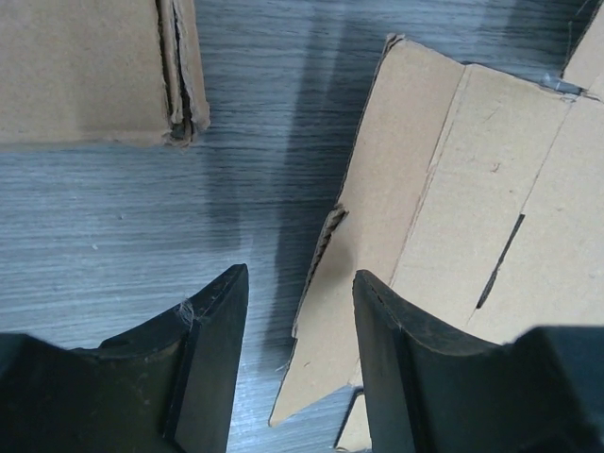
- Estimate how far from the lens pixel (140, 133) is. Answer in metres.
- ~0.075 metres.
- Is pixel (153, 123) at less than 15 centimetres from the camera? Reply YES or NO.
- YES.
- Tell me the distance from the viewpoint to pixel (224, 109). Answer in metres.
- ~0.135 metres.
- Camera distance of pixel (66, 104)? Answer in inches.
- ~2.7 inches.
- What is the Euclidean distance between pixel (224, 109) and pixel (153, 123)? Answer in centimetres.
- ~6.4 centimetres.
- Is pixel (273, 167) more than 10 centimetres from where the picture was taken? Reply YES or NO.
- YES.
